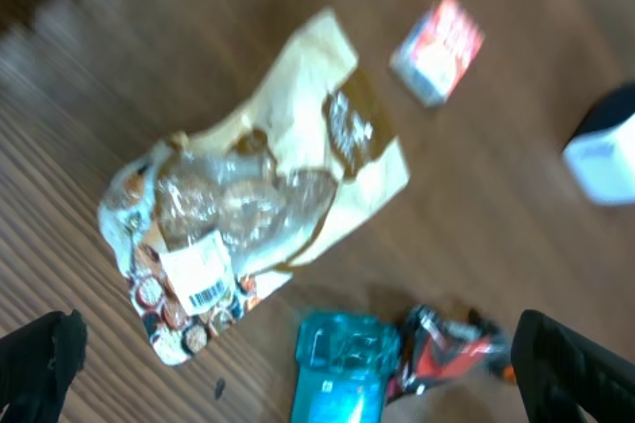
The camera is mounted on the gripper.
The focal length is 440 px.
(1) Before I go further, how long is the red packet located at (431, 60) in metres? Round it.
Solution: My estimate is 0.08 m.
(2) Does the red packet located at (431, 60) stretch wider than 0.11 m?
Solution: No.
